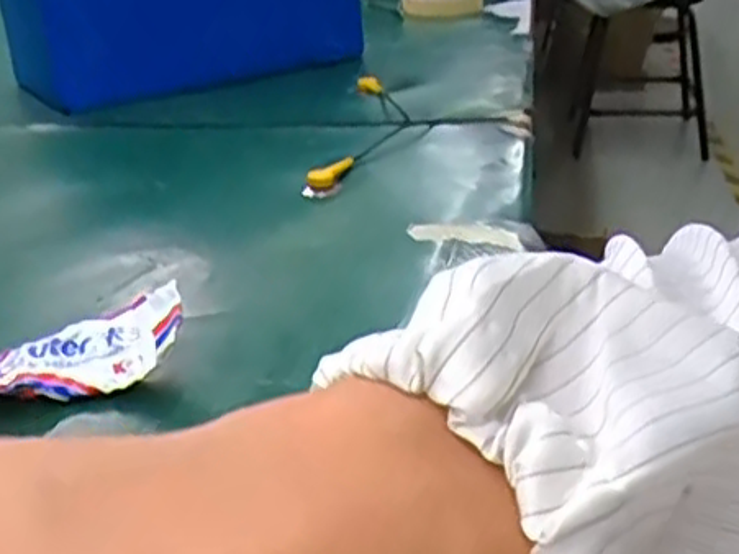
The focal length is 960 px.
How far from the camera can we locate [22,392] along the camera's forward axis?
379 mm

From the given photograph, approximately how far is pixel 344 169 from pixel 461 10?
0.362 meters

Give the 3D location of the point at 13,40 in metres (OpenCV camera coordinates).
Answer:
(-0.285, -0.190, 0.770)

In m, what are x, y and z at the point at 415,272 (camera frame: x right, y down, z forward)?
(0.022, -0.002, 0.462)

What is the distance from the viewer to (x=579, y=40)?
6.689 feet

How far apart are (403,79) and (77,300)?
38.9cm

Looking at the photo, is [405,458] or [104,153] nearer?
[405,458]

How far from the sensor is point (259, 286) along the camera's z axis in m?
0.464

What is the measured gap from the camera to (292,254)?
1.621 feet

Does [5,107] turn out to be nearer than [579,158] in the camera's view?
Yes

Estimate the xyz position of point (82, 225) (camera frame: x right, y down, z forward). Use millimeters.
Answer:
(-169, -30, 564)

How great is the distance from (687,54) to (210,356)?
1834mm

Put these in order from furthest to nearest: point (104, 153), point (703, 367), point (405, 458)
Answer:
point (104, 153) > point (703, 367) > point (405, 458)

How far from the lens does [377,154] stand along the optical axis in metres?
0.594

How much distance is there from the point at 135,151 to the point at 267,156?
0.279ft

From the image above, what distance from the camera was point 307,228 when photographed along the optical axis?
521 millimetres

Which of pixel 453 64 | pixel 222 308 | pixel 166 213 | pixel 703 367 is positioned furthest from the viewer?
pixel 453 64

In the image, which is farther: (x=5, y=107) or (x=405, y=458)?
(x=5, y=107)

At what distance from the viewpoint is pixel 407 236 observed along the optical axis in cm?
49.7

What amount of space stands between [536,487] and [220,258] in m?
0.370

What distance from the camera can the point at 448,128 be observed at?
0.612 metres

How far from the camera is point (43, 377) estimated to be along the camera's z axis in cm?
38.4

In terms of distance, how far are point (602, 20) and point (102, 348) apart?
1707 millimetres
